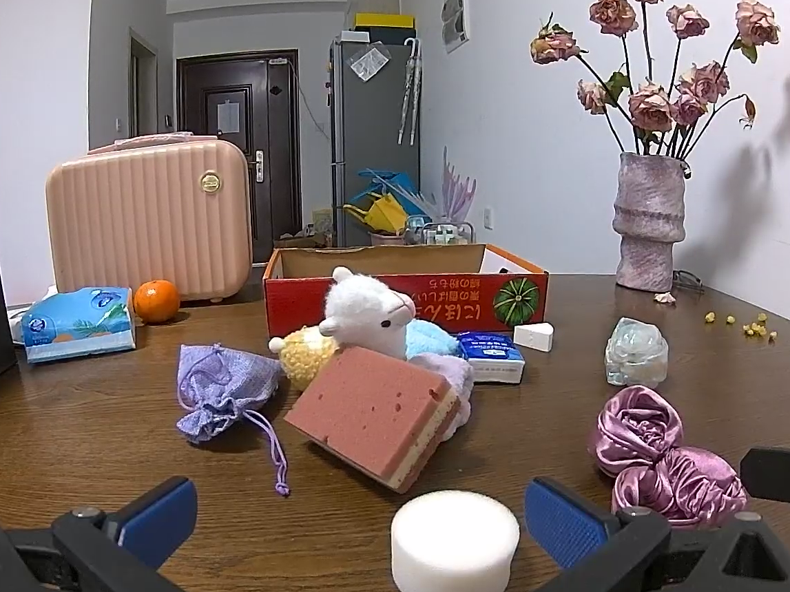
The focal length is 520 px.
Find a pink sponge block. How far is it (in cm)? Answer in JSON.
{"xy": [378, 411], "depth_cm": 30.6}
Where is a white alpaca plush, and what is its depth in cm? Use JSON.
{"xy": [366, 314], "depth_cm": 34.5}
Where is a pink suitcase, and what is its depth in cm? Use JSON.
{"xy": [141, 209], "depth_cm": 65.3}
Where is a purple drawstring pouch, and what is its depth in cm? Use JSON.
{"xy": [225, 383], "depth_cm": 38.7}
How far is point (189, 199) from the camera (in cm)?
66.1
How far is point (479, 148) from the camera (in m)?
2.12
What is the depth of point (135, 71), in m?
3.24
